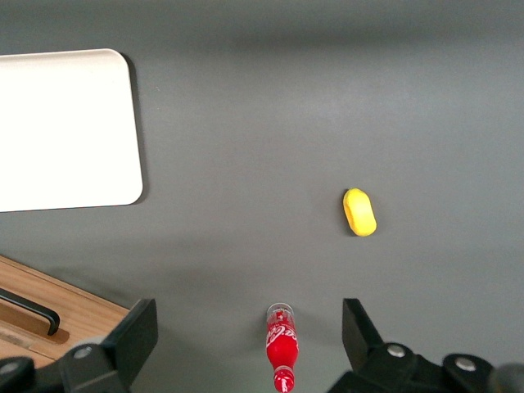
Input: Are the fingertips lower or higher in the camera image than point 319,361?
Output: In the camera image, the fingertips appear higher than point 319,361.
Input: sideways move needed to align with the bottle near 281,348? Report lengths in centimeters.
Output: About 3.2 cm to the right, I think.
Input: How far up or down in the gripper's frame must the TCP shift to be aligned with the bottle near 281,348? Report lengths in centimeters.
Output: You'd move 22.1 cm down.
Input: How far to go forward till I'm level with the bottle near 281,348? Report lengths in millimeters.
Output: Around 305 mm forward.
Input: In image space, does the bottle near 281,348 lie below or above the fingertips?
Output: The bottle near 281,348 appears below the fingertips in the picture.
